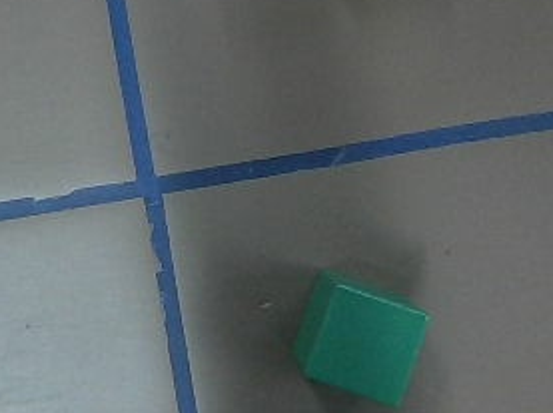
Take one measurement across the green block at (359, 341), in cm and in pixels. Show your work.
Actual size ~ 5.0 cm
Edge pixels: (344, 387), (376, 291)
Size in the image = sqrt((376 - 344)**2 + (387 - 291)**2) = 101 px
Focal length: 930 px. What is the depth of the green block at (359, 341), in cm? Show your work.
Depth = focal length * actual size / size in the image = 930 * 5.0 / 101 = 46.0 cm
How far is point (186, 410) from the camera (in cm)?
50.4
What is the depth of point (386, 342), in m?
0.449
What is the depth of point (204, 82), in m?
0.497
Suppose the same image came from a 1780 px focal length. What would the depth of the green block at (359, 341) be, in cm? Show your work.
Depth = focal length * actual size / size in the image = 1780 * 5.0 / 101 = 88.1 cm
